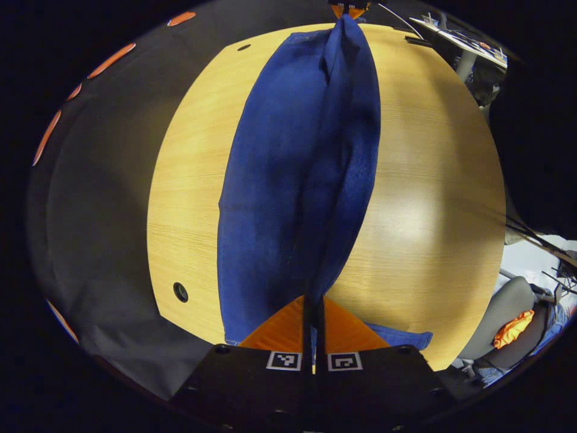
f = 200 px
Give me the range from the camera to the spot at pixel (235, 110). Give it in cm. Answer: Approximately 34.0 centimeters.
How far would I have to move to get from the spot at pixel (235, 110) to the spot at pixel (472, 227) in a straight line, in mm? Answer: Approximately 489 millimeters.
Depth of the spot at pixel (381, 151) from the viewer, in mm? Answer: Approximately 233 millimeters.
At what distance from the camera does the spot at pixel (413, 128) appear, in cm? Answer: Approximately 21.5 centimeters.
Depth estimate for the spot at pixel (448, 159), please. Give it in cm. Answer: Approximately 19.5 centimeters.
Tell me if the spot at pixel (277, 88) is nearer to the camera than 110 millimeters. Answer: No.
